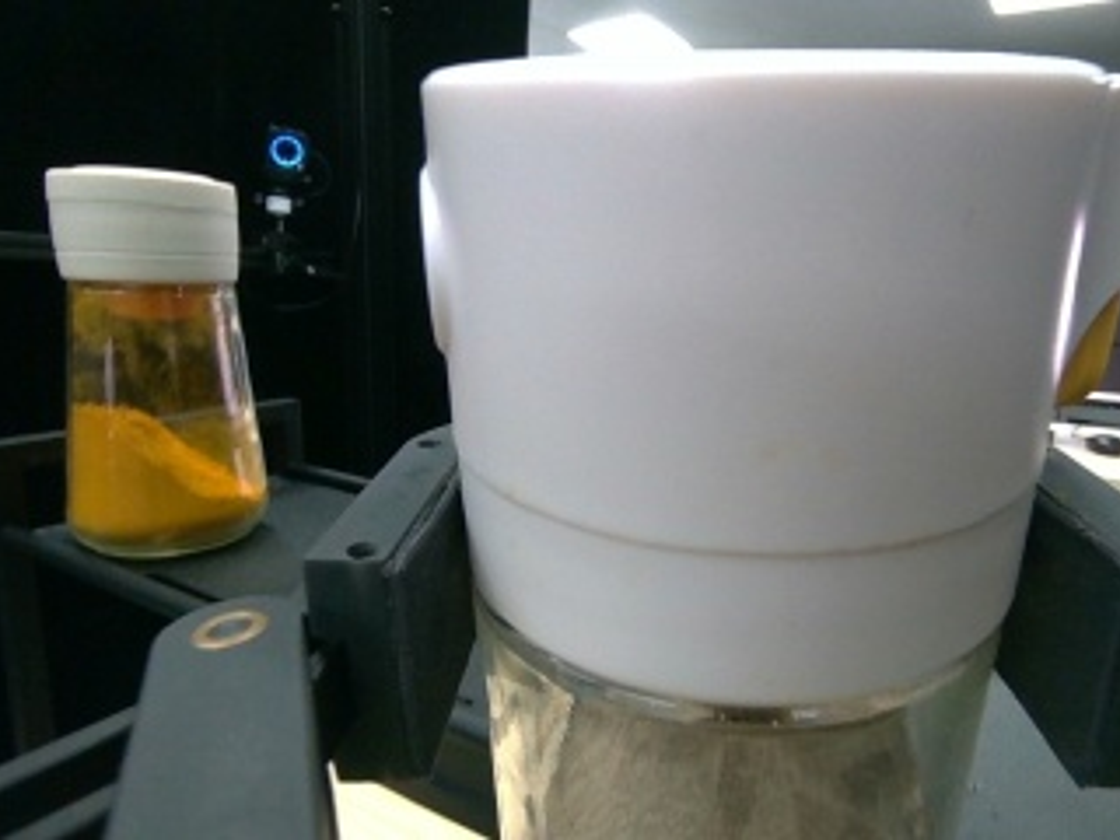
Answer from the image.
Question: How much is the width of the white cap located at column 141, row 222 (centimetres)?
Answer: Something like 3.1 centimetres.

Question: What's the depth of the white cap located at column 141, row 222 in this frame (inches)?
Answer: Close to 8.6 inches.

